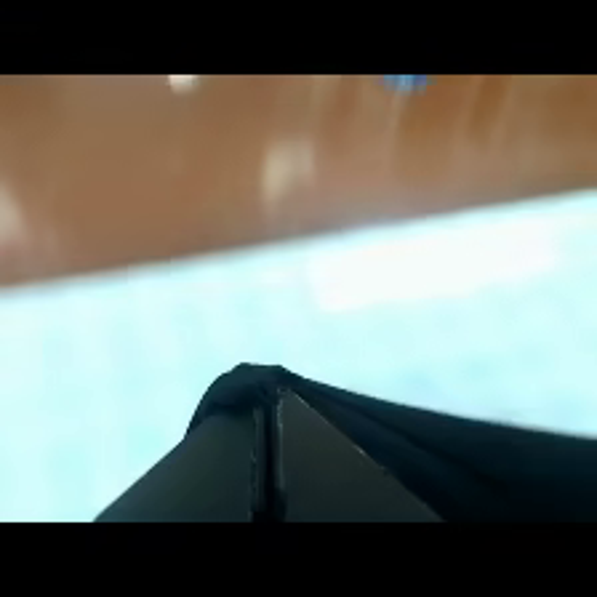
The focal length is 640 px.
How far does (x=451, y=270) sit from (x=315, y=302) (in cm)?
18.6

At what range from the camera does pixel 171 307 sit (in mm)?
736

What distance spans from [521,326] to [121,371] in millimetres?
462

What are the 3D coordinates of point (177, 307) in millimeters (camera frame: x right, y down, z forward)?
(-116, -1, 737)

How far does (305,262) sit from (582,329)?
0.339m

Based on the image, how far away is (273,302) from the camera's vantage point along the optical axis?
75.1 centimetres

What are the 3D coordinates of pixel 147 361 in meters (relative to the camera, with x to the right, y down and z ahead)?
(-0.141, 0.056, 0.693)

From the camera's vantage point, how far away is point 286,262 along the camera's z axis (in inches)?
31.29

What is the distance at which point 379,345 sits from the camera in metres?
0.728

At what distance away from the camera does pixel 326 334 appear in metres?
0.732

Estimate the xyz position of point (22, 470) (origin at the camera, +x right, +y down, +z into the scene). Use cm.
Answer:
(-24.4, 15.5, 61.2)

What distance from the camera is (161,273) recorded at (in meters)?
0.764

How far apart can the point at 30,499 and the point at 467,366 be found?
473 mm

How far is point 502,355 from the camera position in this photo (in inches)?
28.68

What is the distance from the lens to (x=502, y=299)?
2.561ft

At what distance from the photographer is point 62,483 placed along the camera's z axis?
606 millimetres

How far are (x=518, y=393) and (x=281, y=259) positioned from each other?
316mm

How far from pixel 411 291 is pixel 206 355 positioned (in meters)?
0.264
